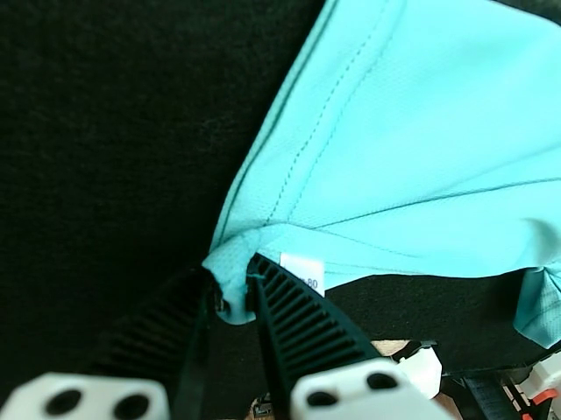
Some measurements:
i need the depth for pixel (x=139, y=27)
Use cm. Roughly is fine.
Approximately 11 cm.
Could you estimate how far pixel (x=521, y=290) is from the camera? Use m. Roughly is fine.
Its depth is about 0.24 m.
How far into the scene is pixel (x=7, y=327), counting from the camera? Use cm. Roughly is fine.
The depth is 17 cm.
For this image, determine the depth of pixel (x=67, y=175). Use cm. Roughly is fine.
Maybe 13 cm.
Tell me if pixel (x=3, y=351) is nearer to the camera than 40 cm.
Yes.
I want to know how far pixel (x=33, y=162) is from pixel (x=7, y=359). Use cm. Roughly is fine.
About 12 cm apart.
